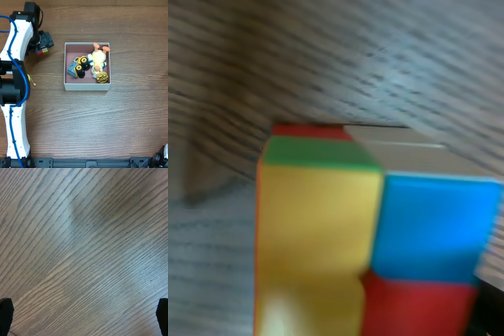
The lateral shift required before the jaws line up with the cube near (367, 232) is 1.7 centimeters right.
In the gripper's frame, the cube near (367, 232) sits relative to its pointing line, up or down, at 3.3 centimeters up.
